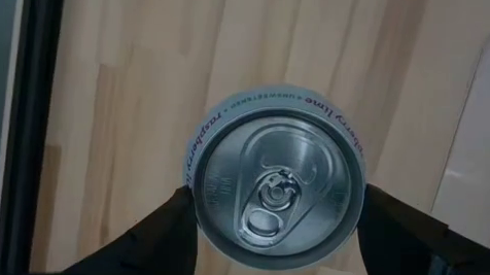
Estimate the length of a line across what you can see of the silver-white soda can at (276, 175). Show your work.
Real size ≈ 5.7 cm
Endpoints: (248, 92), (307, 265)
Size in pixels = √((307 − 248)² + (265 − 92)²) = 183 px
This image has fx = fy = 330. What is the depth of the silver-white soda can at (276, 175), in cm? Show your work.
Distance from the camera = focal length × real size ÷ size in pixels = 330 × 5.7 ÷ 183 = 10.3 cm
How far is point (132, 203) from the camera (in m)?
0.284
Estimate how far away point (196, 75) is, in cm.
26.3
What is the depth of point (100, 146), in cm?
28.0
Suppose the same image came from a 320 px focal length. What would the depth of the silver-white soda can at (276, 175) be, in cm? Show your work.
Distance from the camera = focal length × real size ÷ size in pixels = 320 × 5.7 ÷ 183 = 10.0 cm
